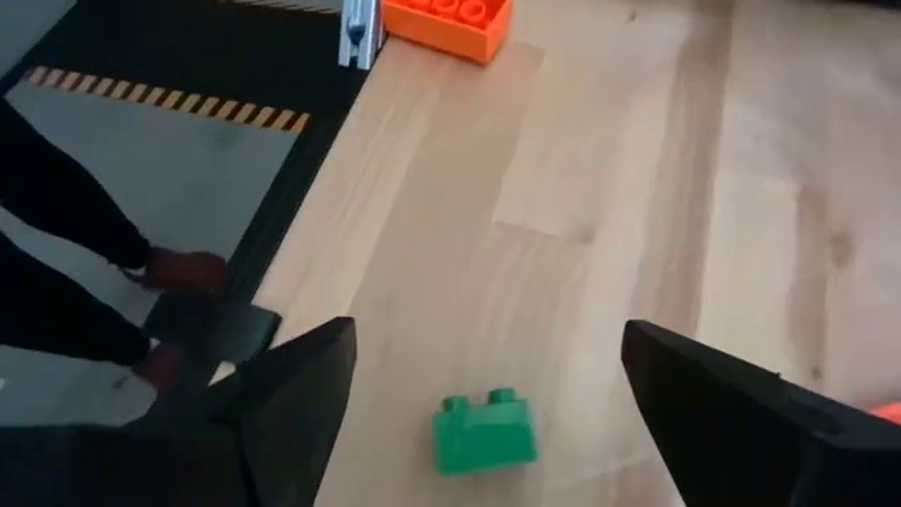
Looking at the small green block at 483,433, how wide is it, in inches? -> 0.8
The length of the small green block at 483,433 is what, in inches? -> 1.2
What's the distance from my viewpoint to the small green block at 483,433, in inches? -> 5.7
